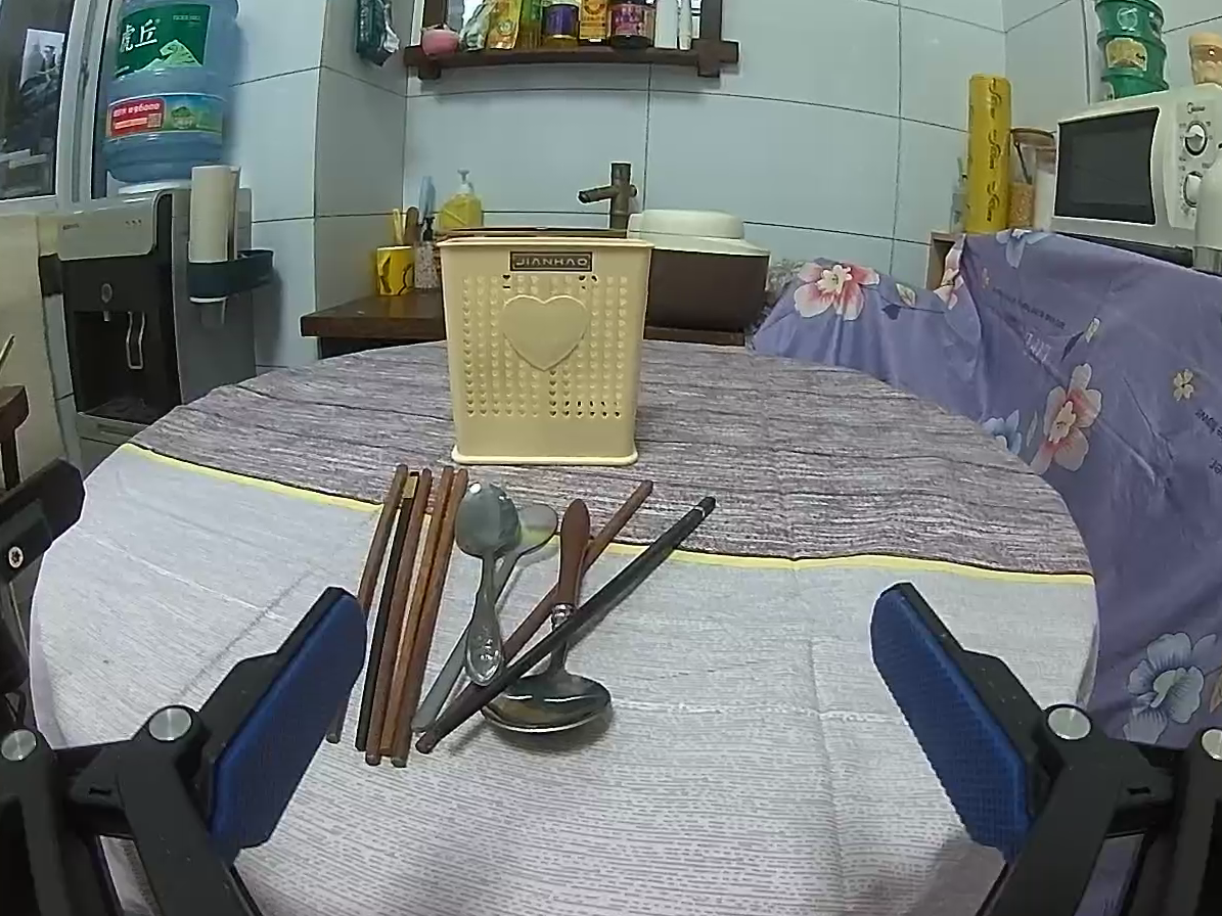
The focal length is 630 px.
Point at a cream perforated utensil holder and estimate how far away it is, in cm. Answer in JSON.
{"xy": [544, 316], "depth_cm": 41.1}
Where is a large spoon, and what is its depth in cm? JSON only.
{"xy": [555, 699], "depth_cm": 20.1}
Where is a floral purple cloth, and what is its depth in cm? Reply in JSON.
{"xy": [1158, 413], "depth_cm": 53.0}
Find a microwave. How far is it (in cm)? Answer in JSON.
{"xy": [1124, 145], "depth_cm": 69.6}
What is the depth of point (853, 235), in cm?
137.4
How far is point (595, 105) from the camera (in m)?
1.339
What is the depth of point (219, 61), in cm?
88.3
